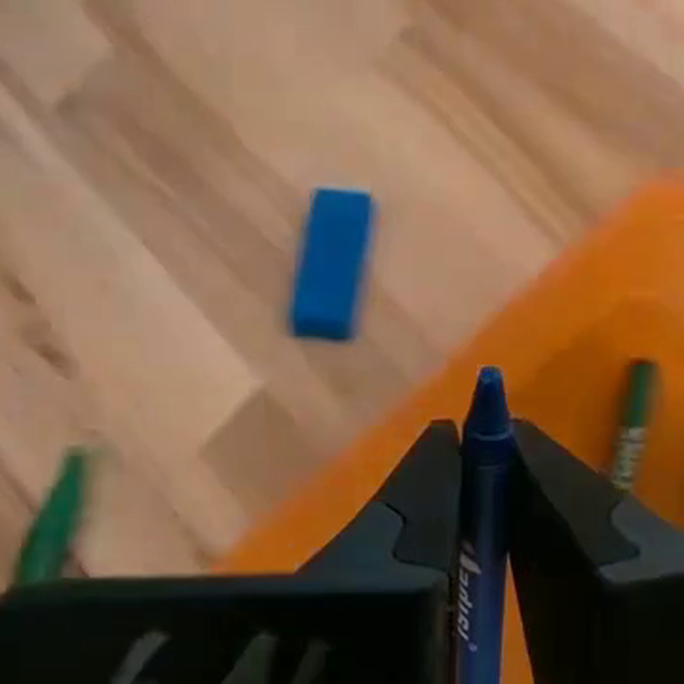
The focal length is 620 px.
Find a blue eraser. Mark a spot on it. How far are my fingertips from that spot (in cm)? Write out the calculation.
Where the fingertips would meet: pixel (487, 448), depth ~ 10.9 cm
Blue eraser: pixel (337, 219), depth ~ 20.4 cm
Forward = object depth - fingertip depth = 20.4 - 10.9 = 9.5 cm
Right of the fingertips ~ -4.1 cm
Down from the fingertips ~ -6.0 cm
Distance = sqrt(forward**2 + right**2 + down**2) = sqrt(9.5**2 + (-4.1)**2 + (-6.0)**2) = 12.0 cm
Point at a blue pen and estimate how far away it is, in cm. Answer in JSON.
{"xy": [489, 447], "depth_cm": 8.9}
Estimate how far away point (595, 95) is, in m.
0.200
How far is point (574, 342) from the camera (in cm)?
18.9
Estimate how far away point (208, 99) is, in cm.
23.0
